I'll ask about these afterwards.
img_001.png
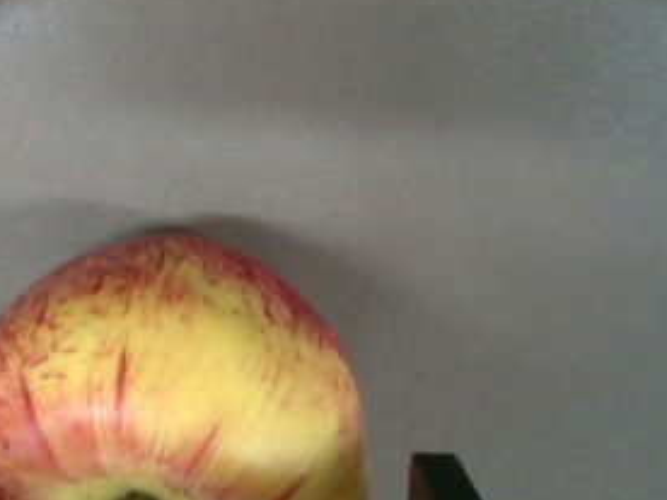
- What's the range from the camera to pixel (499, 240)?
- 19.6 centimetres
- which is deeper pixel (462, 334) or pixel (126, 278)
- pixel (462, 334)
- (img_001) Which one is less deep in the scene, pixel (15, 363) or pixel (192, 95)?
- pixel (15, 363)
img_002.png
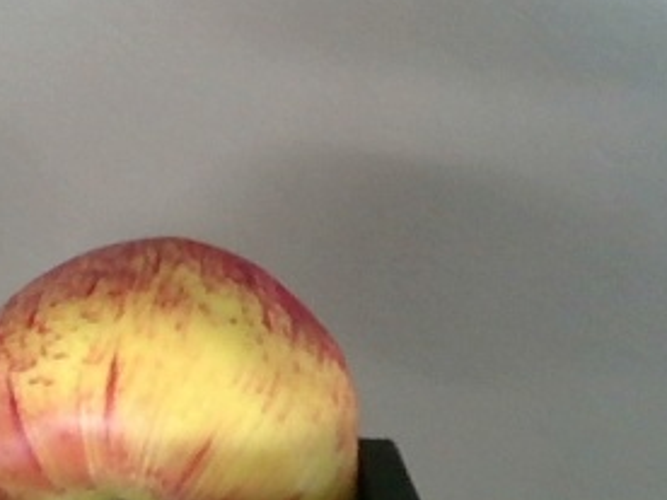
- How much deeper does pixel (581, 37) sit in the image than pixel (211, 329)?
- 16.9 centimetres
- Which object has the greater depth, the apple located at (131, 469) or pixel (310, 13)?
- pixel (310, 13)
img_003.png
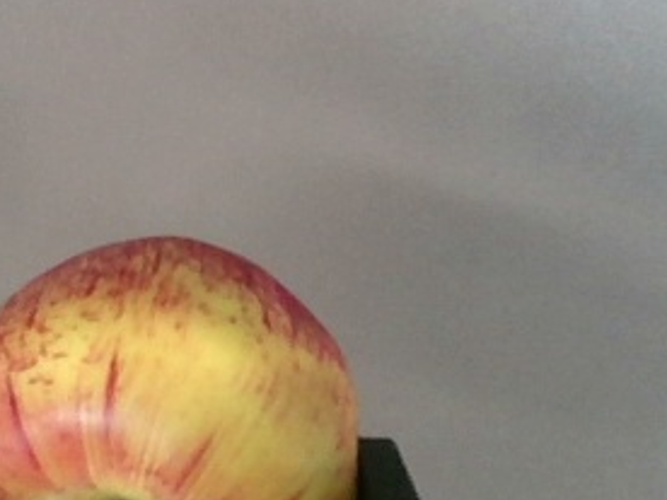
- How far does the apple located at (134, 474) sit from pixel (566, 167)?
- 26.8 centimetres
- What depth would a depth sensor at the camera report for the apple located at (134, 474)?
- 12.6 centimetres
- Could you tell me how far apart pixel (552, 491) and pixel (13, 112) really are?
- 26.4 centimetres
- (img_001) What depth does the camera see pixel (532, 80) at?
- 18.8 centimetres
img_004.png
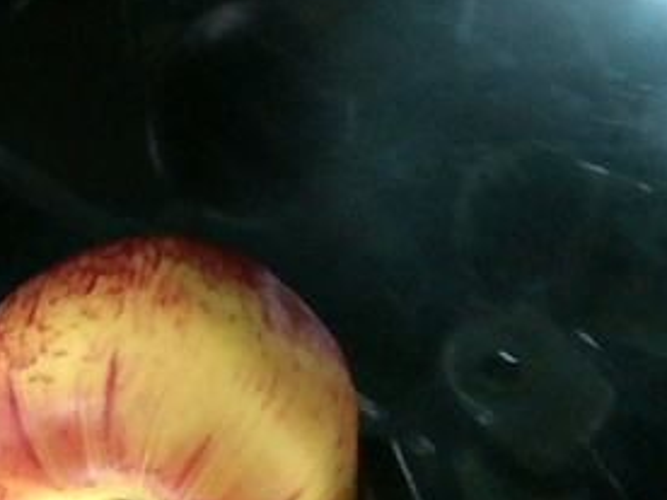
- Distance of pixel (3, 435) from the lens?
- 12.6 centimetres
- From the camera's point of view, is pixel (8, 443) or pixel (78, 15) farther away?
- pixel (78, 15)
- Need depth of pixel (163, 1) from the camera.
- 20.8 centimetres
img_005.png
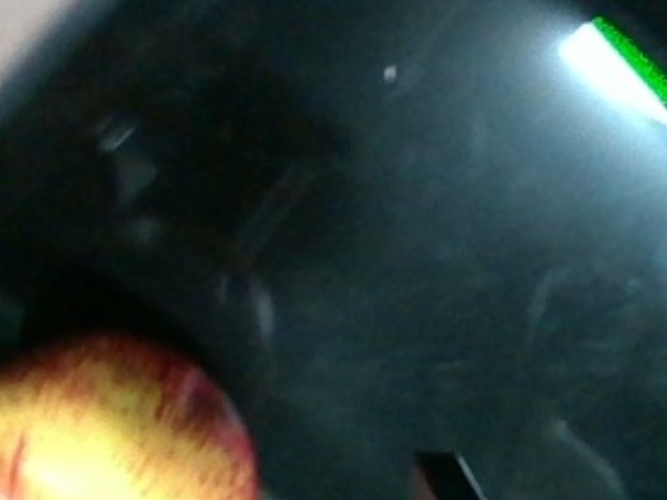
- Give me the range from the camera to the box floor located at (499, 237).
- 21.9 centimetres
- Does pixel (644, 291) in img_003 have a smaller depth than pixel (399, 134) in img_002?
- no
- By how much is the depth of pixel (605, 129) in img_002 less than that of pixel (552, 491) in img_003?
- 9.6 centimetres
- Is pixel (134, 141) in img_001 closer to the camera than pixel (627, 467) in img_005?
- yes
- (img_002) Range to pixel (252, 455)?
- 12.8 centimetres
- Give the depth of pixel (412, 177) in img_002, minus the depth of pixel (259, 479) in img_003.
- 18.3 centimetres
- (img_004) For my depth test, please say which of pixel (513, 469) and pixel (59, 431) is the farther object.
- pixel (513, 469)
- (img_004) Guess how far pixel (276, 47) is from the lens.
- 21.3 centimetres
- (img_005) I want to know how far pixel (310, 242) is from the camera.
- 22.0 centimetres
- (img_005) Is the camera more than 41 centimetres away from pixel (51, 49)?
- no
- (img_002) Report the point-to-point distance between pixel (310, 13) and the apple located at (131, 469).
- 19.6 centimetres
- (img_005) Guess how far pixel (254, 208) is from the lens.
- 21.7 centimetres
